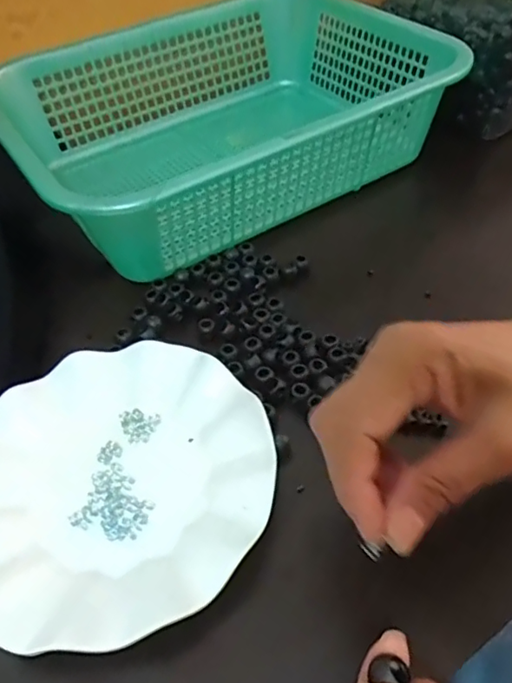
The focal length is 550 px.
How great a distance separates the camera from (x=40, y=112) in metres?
0.550

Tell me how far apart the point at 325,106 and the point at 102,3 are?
0.248 metres

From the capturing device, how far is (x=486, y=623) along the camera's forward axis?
282 millimetres

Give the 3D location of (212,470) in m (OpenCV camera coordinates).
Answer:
(-0.026, 0.078, 0.329)

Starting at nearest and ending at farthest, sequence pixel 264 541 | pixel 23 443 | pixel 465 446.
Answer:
pixel 465 446, pixel 264 541, pixel 23 443

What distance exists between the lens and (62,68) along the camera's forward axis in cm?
54.7

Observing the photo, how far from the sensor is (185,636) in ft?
0.935

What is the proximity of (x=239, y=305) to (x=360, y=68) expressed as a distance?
337 millimetres

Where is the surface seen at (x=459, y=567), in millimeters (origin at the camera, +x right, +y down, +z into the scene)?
(113, 125, 298)

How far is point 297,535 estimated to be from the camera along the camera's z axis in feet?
1.031

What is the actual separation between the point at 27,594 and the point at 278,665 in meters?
0.135

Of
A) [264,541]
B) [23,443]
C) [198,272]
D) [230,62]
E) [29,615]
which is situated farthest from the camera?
[230,62]

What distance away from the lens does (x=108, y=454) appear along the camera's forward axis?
345 mm

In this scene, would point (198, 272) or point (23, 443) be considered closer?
point (23, 443)

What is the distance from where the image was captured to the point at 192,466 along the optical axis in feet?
1.101

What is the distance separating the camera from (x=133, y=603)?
0.276 meters

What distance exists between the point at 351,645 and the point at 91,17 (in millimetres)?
586

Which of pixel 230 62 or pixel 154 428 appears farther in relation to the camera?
pixel 230 62

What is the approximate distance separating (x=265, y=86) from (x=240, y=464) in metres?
0.511

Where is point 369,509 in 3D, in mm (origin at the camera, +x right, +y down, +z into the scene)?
(44, 65, 208)

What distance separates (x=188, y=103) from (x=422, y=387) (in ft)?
1.726

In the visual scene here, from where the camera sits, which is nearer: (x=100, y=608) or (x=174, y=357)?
(x=100, y=608)

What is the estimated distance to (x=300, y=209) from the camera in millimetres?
487
